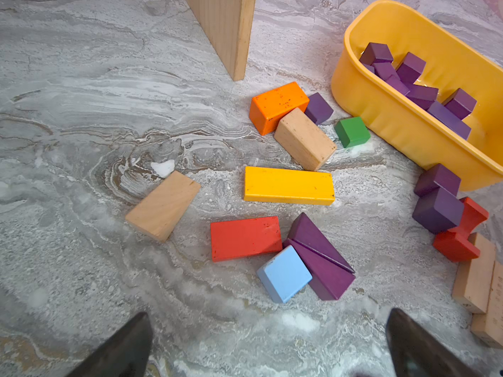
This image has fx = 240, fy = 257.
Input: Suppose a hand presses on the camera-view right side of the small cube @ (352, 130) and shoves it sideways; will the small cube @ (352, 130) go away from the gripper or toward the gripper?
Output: Toward the gripper.
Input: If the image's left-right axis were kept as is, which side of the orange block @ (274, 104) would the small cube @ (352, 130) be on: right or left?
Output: Right.
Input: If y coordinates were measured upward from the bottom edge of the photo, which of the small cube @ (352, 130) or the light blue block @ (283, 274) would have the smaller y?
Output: The light blue block.
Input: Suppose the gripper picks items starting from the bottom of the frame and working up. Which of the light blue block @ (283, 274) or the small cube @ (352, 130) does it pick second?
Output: The small cube.
